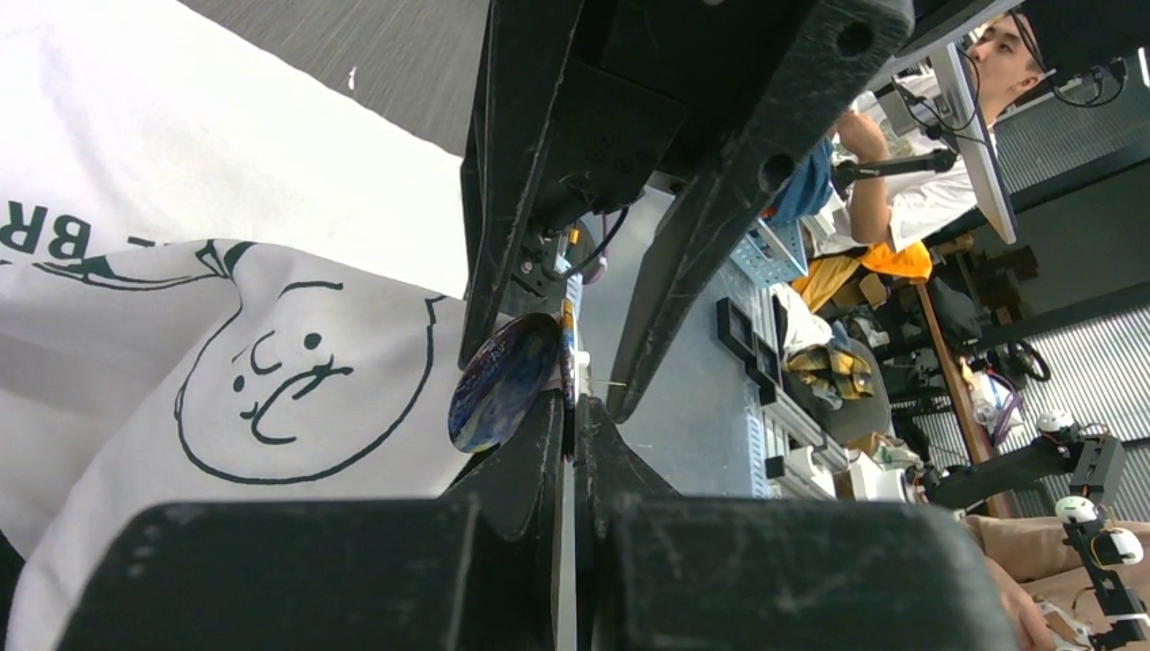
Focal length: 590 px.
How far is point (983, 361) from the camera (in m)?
2.748
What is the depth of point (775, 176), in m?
0.149
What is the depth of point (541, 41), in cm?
13.3
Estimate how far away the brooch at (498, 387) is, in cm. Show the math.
Physical size ≈ 4.7 cm
Opposite edges: (457, 449), (547, 314)
Size in pixels = √((547 - 457)² + (449 - 314)²) = 162 px
Depth = focal length × physical size / size in pixels = 590 × 4.7 / 162 = 17.1 cm
